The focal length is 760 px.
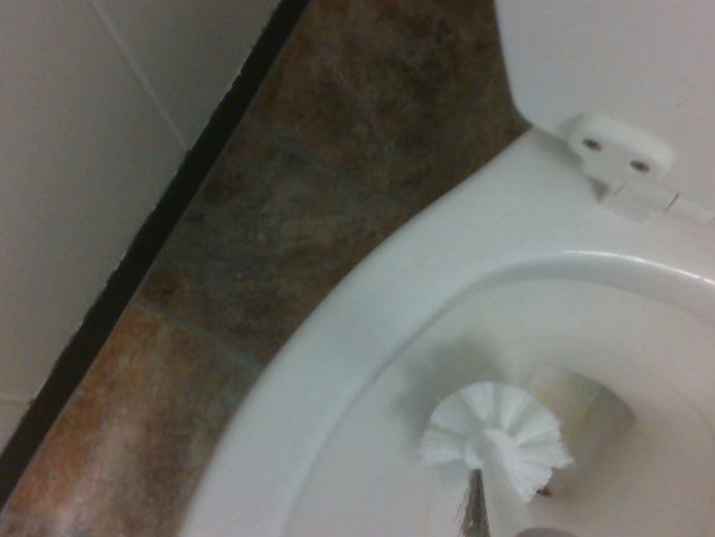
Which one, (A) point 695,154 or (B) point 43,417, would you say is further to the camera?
(B) point 43,417

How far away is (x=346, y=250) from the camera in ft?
2.27

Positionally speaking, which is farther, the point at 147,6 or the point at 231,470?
the point at 147,6

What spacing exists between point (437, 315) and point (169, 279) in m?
0.41

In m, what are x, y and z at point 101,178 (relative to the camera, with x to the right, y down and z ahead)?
(-0.173, -0.061, 0.523)

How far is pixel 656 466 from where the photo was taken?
1.670 feet

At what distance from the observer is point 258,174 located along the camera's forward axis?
2.290ft

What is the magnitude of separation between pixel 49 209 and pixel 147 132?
0.10 meters

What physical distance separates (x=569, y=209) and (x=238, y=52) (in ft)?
1.27

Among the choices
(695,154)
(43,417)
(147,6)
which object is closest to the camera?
(695,154)

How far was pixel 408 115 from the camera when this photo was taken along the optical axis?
0.71 metres

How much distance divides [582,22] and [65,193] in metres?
0.36

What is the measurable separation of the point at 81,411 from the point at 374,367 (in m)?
0.43

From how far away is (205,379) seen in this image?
0.67m

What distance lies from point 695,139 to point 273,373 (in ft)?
0.59

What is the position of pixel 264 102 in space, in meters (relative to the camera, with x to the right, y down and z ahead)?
(-0.086, -0.153, 0.706)

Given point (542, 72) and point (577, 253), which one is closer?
point (542, 72)

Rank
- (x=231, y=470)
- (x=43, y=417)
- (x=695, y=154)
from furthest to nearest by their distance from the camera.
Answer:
(x=43, y=417) > (x=231, y=470) > (x=695, y=154)

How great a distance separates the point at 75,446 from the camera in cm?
65.6

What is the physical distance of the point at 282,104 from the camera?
2.323ft

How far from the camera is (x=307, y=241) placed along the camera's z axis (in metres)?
0.69

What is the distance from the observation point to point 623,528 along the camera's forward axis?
0.50 metres

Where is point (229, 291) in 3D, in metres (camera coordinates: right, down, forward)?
(-0.114, 0.020, 0.681)
